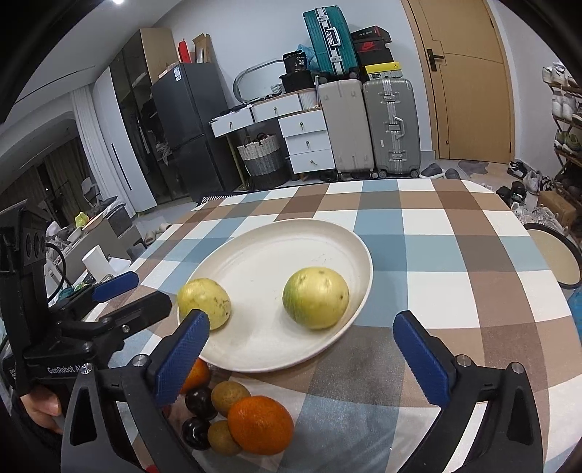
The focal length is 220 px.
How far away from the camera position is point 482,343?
12.2 cm

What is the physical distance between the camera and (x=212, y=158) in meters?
1.894

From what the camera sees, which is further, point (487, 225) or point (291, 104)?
point (291, 104)

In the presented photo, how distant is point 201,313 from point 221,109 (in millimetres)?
2449

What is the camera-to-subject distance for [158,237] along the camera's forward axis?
5.937 ft

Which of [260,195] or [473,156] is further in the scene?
[473,156]

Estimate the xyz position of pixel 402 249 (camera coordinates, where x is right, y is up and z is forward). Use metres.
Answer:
(0.115, 0.002, 0.236)

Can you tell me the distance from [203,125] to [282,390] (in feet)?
7.311

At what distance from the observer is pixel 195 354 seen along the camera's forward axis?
8.5 centimetres

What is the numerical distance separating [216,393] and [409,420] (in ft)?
0.436

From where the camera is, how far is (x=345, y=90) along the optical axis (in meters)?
1.257

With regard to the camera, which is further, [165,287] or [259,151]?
[259,151]

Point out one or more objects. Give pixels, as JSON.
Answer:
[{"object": "round stool", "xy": [553, 254]}]

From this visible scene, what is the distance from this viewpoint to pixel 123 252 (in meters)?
1.112

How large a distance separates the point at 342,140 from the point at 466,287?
1.624 meters

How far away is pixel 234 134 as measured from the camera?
1917 millimetres

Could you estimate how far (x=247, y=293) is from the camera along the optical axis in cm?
23.6

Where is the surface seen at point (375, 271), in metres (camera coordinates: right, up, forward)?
(0.076, -0.021, 0.220)
